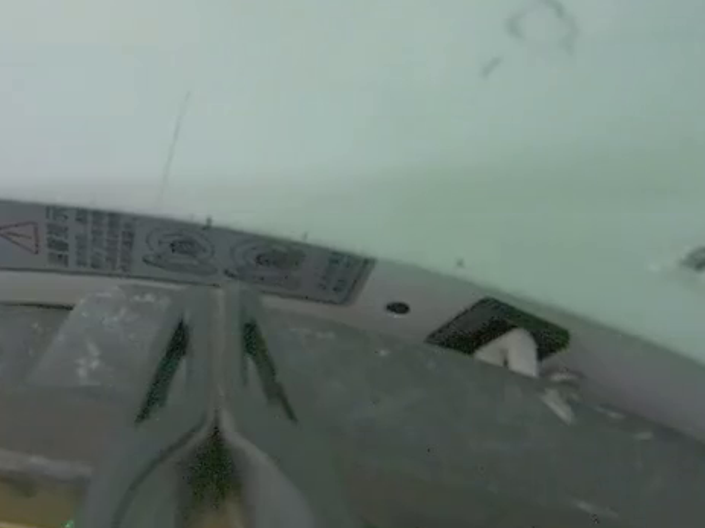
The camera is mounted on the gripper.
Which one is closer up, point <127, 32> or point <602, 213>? Closer: point <127, 32>
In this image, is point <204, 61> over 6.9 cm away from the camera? Yes
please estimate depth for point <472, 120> I'd say 10 cm.
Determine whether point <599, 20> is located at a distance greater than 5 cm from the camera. Yes
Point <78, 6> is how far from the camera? Close to 9 cm.
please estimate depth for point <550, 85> It's roughly 9 cm from the lens.
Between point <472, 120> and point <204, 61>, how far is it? That's roughly 3 cm.
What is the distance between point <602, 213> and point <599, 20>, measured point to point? It's about 3 cm.
